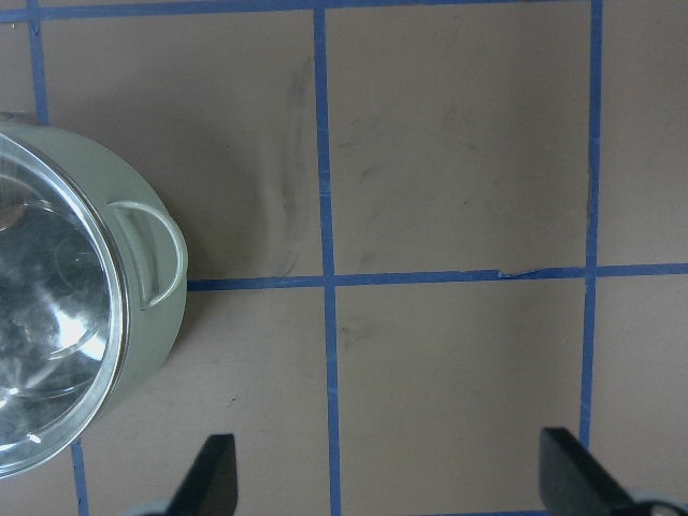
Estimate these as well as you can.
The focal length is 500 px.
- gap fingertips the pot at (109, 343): 9.2in.
